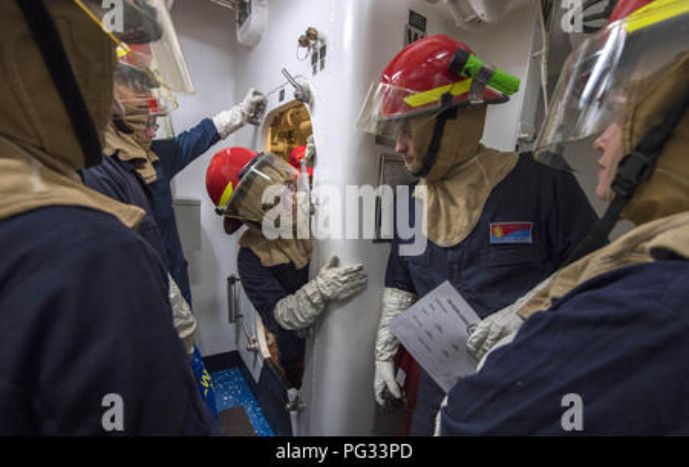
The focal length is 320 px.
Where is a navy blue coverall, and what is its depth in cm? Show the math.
Pixel: (495, 259)
Opposite edges: (412, 434), (568, 173)
Apparent size = √((568 − 412)² + (434 − 173)²) = 304 px
Physical size ≈ 62.1 cm
Depth = focal length × physical size / apparent size = 320 × 62.1 / 304 = 65.4 cm
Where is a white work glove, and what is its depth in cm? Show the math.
Pixel: (389, 345)
Opposite edges: (382, 404), (395, 288)
Apparent size = √((395 − 382)² + (404 − 288)²) = 117 px
Physical size ≈ 30.3 cm
Depth = focal length × physical size / apparent size = 320 × 30.3 / 117 = 82.9 cm
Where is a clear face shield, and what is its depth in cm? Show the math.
Pixel: (420, 115)
Opposite edges: (357, 127), (506, 95)
Apparent size = √((506 − 357)² + (127 − 95)²) = 152 px
Physical size ≈ 33.4 cm
Depth = focal length × physical size / apparent size = 320 × 33.4 / 152 = 70.3 cm
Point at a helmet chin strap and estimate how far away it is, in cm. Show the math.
Pixel: (437, 135)
Opposite edges: (421, 176), (450, 94)
Apparent size = √((450 − 421)² + (176 − 94)²) = 87 px
Physical size ≈ 19.6 cm
Depth = focal length × physical size / apparent size = 320 × 19.6 / 87 = 72.1 cm
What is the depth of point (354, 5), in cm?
75.1
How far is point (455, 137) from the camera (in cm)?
70.8
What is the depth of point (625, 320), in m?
0.331
